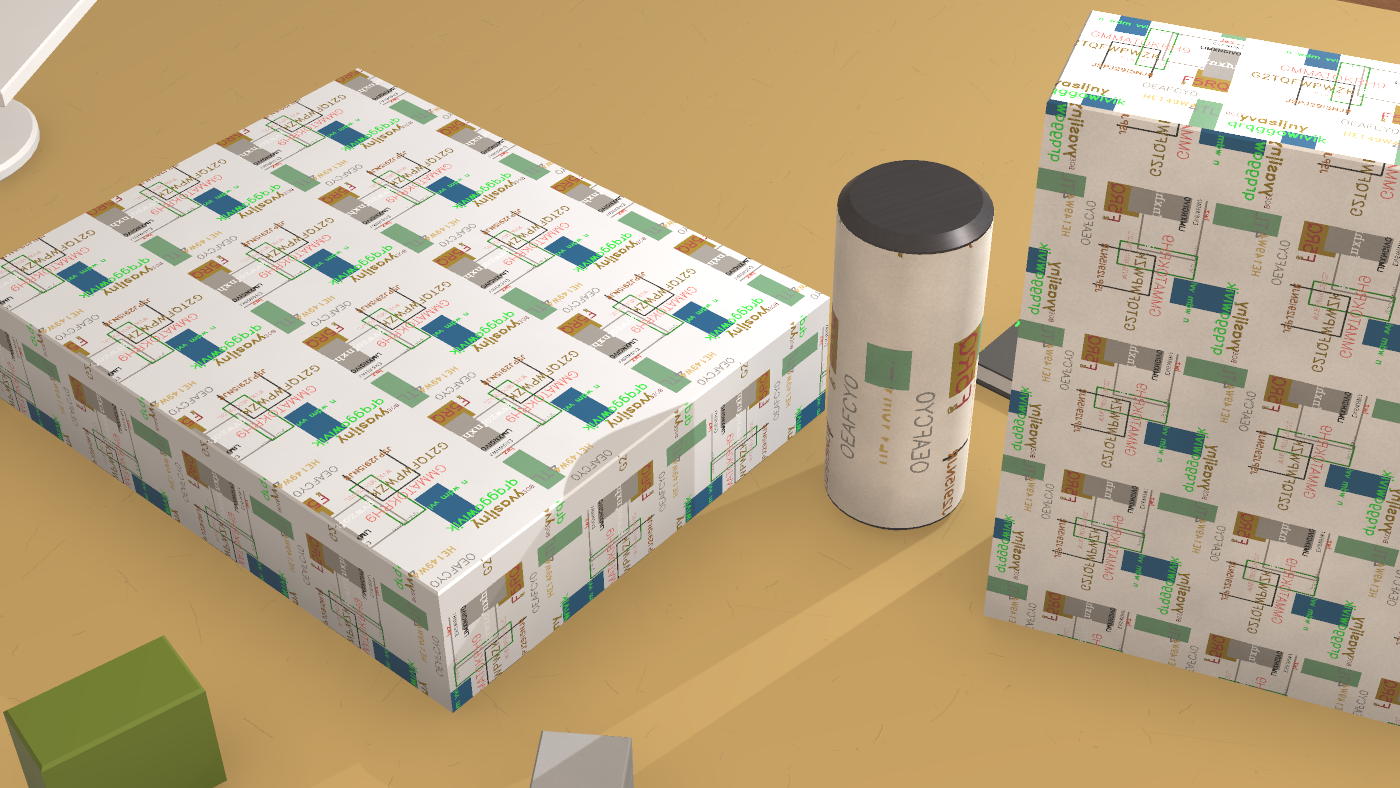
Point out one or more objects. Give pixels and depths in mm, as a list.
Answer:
- can [905,341]: 683 mm

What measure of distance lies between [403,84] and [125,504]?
1.023 ft

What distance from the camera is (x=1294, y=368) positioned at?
60.0 centimetres

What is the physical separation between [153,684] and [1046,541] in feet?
0.969

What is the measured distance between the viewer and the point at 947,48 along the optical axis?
101.6 cm

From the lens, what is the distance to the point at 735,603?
2.353ft

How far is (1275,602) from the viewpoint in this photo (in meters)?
0.658

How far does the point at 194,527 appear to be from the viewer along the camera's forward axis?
742 mm

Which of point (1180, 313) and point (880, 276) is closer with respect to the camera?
point (1180, 313)

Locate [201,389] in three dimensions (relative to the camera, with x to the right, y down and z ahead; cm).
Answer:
(-17.9, -0.2, 72.0)

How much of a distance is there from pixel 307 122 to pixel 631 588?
0.270 metres

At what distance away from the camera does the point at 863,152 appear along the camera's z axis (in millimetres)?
943

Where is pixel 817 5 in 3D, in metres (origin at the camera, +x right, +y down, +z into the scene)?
(0.062, -0.203, 1.051)

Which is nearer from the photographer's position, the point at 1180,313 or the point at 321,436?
the point at 1180,313

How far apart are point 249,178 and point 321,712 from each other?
9.88 inches

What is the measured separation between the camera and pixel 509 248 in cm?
78.6

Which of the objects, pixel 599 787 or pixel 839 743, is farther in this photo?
pixel 839 743

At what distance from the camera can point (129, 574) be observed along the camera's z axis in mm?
730
